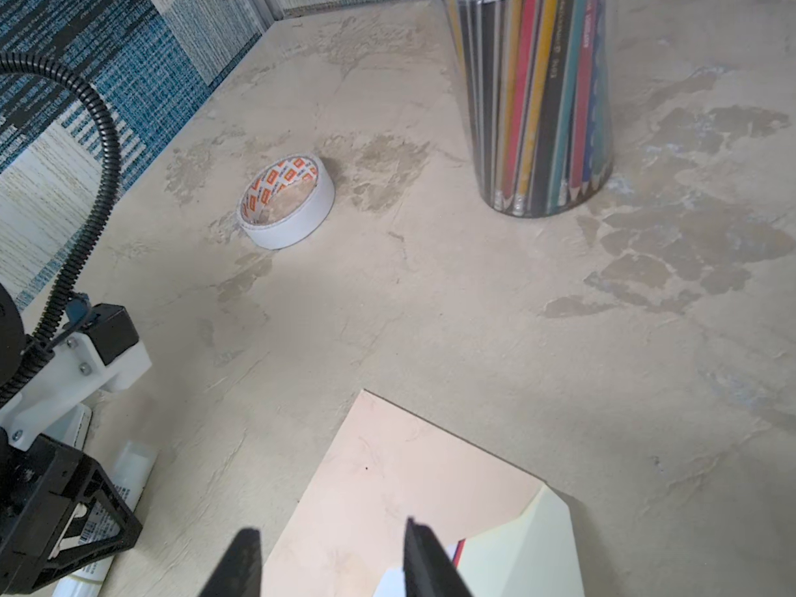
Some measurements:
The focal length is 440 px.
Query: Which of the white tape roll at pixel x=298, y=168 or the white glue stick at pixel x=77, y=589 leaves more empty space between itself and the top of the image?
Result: the white glue stick
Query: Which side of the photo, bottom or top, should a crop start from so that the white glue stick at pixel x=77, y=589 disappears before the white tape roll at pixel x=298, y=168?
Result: bottom
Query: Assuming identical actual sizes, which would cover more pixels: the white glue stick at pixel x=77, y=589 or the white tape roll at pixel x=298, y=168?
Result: the white glue stick
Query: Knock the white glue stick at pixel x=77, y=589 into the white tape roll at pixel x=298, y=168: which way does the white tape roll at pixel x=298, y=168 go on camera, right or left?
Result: right
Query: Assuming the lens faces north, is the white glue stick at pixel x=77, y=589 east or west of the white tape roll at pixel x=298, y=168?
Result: west
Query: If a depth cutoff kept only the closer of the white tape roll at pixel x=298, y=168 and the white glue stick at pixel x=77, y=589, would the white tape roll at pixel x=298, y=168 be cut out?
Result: yes
